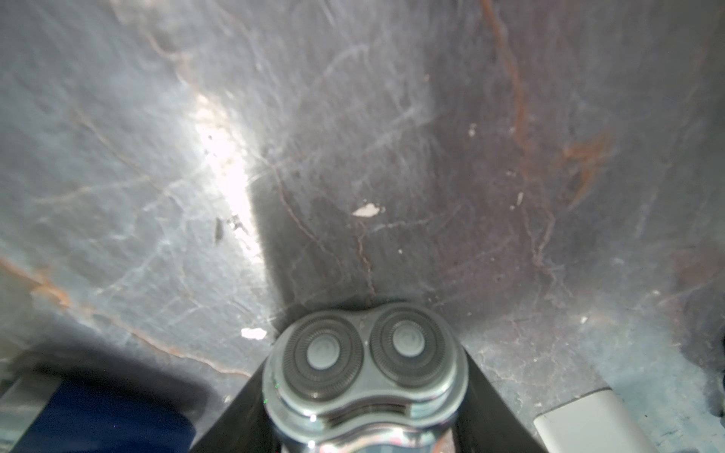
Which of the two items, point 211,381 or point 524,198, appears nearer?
point 524,198

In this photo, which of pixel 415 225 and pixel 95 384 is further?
pixel 95 384

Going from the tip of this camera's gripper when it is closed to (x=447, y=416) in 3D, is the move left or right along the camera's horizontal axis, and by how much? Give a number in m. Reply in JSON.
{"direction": "right", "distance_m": 0.021}

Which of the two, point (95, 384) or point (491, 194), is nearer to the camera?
point (491, 194)

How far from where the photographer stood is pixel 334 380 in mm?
64

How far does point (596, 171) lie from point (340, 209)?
2.73 inches

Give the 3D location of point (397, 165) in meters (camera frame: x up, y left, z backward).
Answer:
(0.012, -0.008, -0.061)

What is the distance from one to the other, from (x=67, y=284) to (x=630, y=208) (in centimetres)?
16.3

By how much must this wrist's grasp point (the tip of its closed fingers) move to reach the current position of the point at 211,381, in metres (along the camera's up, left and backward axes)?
(-0.010, 0.061, -0.005)

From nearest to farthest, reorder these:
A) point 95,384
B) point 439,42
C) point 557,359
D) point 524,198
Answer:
point 439,42 → point 524,198 → point 95,384 → point 557,359

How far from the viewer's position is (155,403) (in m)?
0.101

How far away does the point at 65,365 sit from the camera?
8.6 centimetres

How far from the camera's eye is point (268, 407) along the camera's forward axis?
0.065m

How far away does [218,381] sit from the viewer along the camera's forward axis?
101 mm

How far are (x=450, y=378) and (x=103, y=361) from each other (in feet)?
0.377

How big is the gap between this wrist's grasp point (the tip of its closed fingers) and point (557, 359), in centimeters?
9.6

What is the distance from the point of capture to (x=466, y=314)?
0.311 feet

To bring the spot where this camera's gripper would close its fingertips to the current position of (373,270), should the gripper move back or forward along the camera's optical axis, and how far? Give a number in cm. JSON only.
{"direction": "back", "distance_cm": 1.7}

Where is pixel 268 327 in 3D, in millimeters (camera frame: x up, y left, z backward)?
(-35, 34, -87)

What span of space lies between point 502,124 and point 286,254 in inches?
2.50

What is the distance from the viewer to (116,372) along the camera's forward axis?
0.091 m

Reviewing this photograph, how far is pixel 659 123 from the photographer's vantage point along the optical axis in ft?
0.205

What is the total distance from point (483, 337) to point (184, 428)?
129 millimetres

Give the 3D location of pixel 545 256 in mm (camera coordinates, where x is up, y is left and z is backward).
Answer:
(-11, -59, -83)

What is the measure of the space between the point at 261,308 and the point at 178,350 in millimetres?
36

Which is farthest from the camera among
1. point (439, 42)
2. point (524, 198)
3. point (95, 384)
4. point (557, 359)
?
point (557, 359)

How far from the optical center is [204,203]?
61mm
